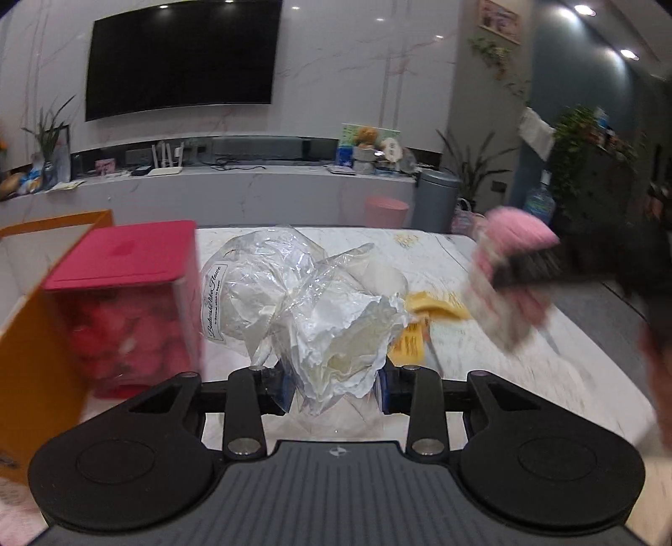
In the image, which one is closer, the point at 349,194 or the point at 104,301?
the point at 104,301

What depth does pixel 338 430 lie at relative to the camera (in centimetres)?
22.7

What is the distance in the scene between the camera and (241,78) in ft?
4.56

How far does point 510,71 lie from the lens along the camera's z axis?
5.536ft

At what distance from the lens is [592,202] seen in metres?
2.10

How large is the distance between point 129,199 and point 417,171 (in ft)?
5.38

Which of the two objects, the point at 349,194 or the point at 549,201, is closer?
the point at 349,194

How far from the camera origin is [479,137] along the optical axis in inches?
76.09

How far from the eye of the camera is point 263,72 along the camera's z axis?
1.40 m

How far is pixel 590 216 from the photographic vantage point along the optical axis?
216.9 centimetres

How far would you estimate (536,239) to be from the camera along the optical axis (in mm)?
178

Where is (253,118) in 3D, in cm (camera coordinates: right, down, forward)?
(-48.9, -95.2, 161.4)

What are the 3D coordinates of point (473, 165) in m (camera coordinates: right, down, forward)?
(0.982, -0.840, 2.003)

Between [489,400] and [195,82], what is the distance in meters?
1.87

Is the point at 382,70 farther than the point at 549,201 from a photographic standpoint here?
No

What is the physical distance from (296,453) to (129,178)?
184.5 cm

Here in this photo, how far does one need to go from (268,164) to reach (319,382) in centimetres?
180.0

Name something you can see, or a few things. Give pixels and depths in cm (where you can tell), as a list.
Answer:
- orange bag (38, 336)
- red box (125, 303): 19.0 cm
